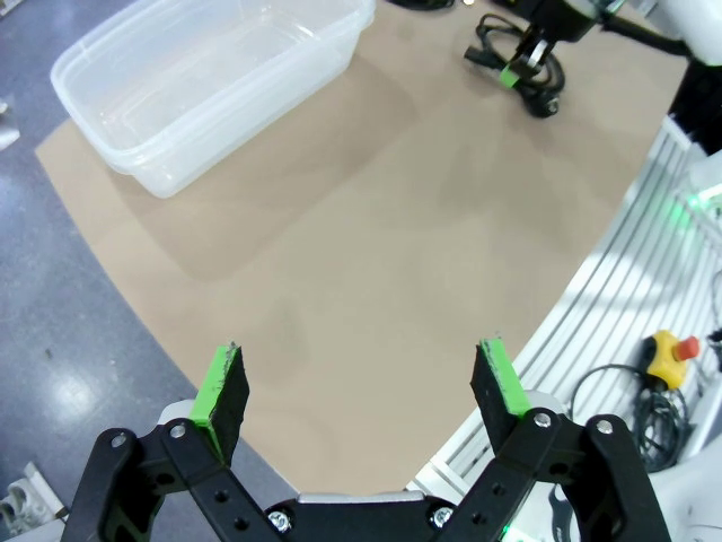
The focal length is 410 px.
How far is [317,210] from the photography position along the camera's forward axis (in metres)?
0.421

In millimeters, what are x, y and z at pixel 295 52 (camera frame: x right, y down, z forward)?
(-60, -209, 339)

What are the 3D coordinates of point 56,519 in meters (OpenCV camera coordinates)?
(-1.008, 0.807, 0.912)

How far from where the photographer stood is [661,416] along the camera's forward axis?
1.798ft

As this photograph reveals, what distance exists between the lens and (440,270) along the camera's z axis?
1.383 feet

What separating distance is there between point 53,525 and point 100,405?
0.483 metres

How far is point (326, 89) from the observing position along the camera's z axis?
46.8 cm

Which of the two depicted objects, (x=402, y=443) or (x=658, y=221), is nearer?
(x=402, y=443)

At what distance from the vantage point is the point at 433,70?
502 mm

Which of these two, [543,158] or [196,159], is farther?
[543,158]

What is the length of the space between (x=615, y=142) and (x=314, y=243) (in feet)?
1.591

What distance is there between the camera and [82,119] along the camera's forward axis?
28.8 cm

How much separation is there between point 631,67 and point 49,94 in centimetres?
223.1

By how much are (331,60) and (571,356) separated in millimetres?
537

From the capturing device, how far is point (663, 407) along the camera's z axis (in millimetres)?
542

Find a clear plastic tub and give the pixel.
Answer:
(238,140)

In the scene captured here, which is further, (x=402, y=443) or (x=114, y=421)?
(x=114, y=421)

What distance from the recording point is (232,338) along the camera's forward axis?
374mm
